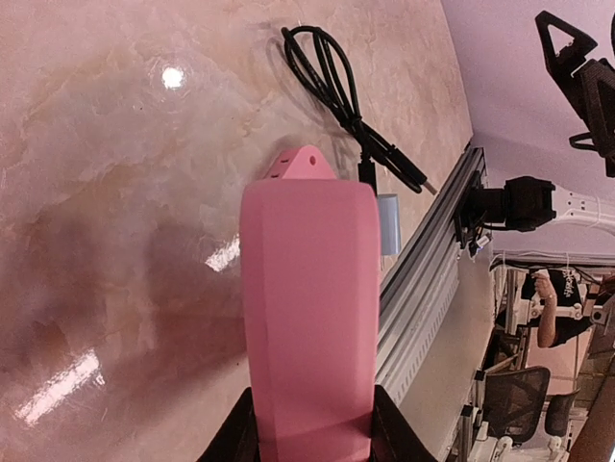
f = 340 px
* **pixel (226, 279) depth estimate:** 178 millimetres
* **pixel (404, 442) camera distance:** 63 millimetres
* **pixel (219, 79) distance to camera:** 169 millimetres
* **distance from camera to pixel (346, 367):** 73 millimetres
* **pixel (453, 233) distance from viewpoint:** 500 millimetres
* **depth of pixel (133, 398):** 133 millimetres
